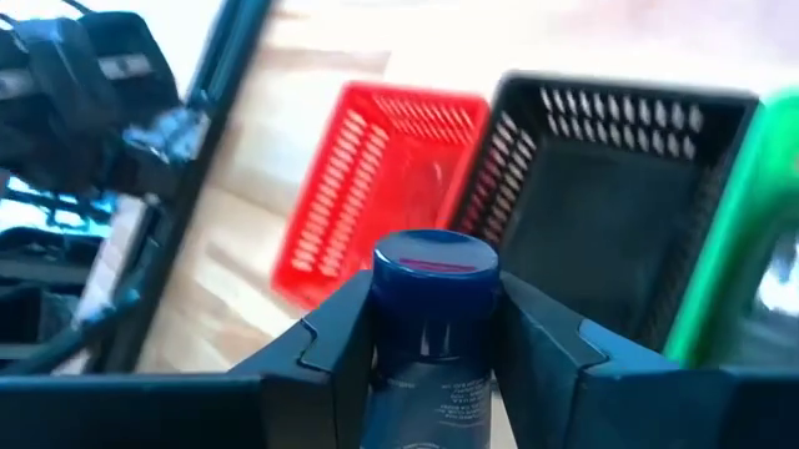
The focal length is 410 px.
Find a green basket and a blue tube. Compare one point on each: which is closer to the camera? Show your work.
Green basket: at (758, 207), depth: about 17.6 cm
Blue tube: at (437, 267), depth: about 8.5 cm
Comparison: 8.5 < 17.6
Closer to the camera: blue tube
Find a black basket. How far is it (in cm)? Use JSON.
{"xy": [603, 166], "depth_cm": 22.9}
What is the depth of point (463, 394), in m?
0.085
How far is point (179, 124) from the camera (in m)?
0.442
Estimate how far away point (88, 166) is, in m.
0.363
